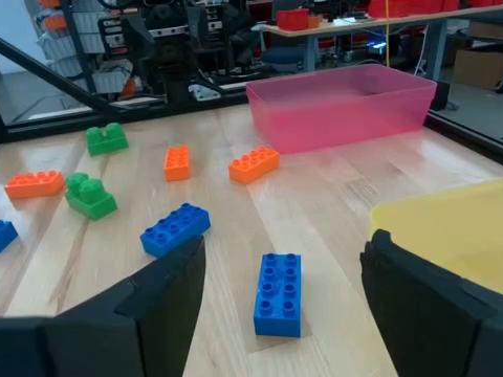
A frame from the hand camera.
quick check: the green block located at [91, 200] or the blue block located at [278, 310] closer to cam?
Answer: blue block
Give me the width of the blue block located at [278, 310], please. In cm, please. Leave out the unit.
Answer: 3.1
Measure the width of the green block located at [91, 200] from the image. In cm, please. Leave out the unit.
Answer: 6.1
